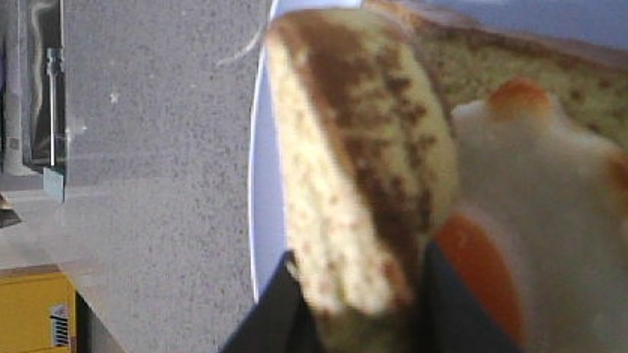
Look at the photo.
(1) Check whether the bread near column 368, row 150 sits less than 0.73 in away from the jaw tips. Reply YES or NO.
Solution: NO
